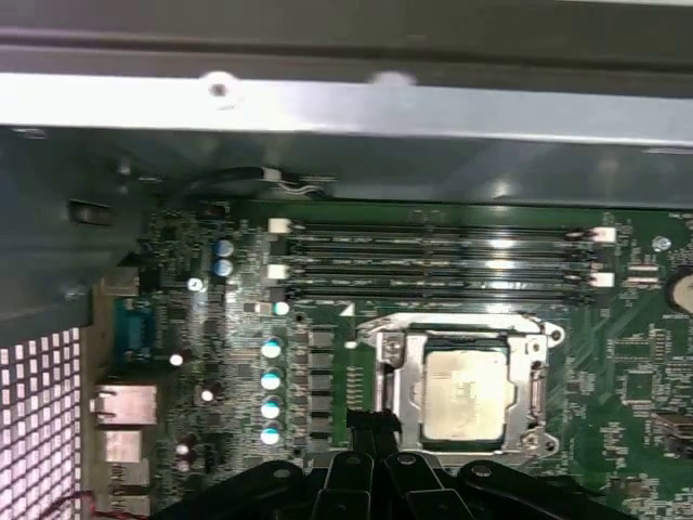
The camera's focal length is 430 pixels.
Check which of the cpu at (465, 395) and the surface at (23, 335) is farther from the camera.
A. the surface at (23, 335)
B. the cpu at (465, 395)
B
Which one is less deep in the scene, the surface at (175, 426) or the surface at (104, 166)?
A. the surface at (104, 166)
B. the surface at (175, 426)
A
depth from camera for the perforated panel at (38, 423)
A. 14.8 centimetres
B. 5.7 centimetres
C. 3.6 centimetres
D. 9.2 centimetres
A
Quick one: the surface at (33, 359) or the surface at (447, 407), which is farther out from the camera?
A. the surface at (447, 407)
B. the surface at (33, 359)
A
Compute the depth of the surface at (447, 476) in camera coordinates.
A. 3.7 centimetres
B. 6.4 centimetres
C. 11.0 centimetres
C
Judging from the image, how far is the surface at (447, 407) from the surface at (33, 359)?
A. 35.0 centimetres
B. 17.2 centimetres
B
